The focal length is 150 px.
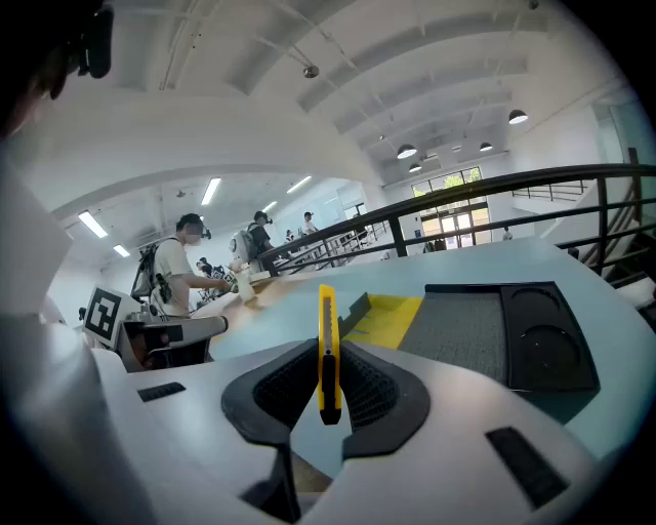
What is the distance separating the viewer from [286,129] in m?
2.133

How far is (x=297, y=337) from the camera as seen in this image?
393 mm

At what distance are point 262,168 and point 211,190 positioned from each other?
71.26 inches

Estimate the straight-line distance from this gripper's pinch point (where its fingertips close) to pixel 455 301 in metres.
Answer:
0.244

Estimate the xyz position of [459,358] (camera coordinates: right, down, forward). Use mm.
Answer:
(149, 108, 131)

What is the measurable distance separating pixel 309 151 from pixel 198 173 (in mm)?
2092

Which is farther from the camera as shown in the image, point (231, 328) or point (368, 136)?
point (368, 136)

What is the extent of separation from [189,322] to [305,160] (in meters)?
3.124

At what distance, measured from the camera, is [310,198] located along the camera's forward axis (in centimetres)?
521.8

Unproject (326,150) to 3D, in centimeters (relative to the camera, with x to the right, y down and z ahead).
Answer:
(-7.6, -256.0, 301.8)

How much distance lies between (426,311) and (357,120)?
4653mm

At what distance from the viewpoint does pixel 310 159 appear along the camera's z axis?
2622 millimetres

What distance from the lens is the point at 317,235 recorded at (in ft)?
3.537

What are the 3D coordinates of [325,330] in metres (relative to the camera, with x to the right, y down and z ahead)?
(-0.003, 0.050, 0.111)

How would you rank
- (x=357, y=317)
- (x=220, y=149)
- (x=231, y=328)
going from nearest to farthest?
(x=357, y=317), (x=231, y=328), (x=220, y=149)

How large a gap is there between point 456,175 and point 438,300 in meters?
6.922

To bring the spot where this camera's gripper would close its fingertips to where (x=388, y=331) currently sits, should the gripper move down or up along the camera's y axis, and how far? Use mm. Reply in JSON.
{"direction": "down", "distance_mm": 82}

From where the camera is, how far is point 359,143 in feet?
13.061

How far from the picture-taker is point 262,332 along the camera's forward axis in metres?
0.479

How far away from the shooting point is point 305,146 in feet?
8.246

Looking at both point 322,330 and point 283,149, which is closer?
point 322,330

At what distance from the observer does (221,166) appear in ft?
4.540

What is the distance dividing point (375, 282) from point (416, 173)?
21.558 feet

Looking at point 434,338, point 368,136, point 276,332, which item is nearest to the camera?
point 434,338

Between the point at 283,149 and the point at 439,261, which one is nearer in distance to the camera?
the point at 439,261

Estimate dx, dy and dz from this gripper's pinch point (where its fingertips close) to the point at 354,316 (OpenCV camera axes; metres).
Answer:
(0.064, 0.069, 0.244)

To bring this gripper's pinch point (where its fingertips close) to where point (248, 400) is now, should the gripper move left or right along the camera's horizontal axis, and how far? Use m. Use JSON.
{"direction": "left", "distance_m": 0.022}
